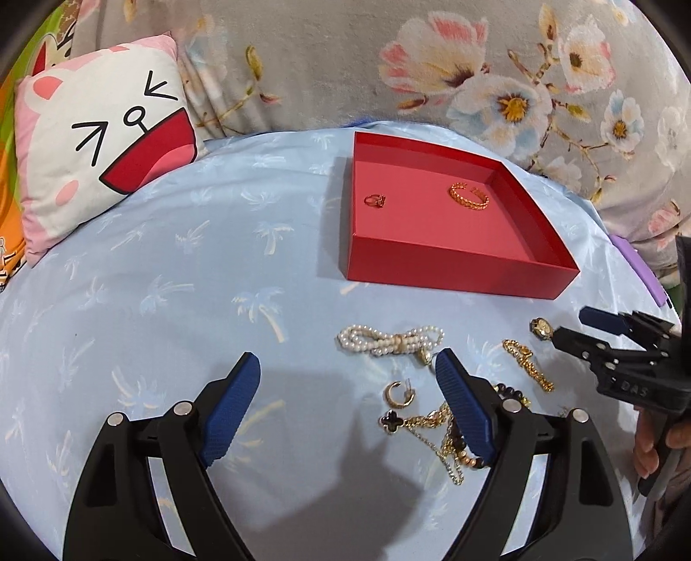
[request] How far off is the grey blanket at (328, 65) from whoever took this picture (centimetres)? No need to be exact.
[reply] 34cm
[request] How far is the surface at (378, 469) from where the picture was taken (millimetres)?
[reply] 117mm
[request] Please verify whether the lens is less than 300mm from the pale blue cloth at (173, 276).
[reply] Yes
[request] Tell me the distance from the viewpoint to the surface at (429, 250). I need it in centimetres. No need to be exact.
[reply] 19cm
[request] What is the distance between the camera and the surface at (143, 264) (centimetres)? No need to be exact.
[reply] 20cm
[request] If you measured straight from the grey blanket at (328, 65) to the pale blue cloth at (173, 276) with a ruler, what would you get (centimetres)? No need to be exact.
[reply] 41cm
